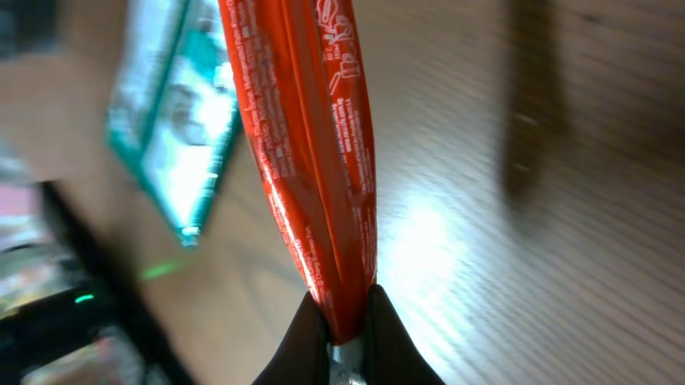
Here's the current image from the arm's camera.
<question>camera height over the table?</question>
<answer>The lens's height over the table is 14.5cm.</answer>
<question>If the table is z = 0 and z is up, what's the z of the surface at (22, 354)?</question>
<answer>Measured up from the table, the surface at (22, 354) is at 9.1cm.</answer>
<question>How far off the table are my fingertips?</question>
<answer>To bring its tips level with the table, the hand must descend 7.6cm.</answer>
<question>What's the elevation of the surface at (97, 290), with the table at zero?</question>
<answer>Relative to the table, the height of the surface at (97, 290) is 2.5cm.</answer>
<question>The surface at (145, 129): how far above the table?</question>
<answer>Relative to the table, the height of the surface at (145, 129) is 1.5cm.</answer>
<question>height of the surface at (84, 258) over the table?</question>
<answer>Relative to the table, the height of the surface at (84, 258) is 1.9cm.</answer>
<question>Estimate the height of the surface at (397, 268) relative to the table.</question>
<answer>The surface at (397, 268) is 0.0cm above the table.</answer>
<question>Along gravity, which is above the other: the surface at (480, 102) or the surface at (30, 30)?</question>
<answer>Of the surface at (480, 102) and the surface at (30, 30), the surface at (30, 30) is higher.</answer>
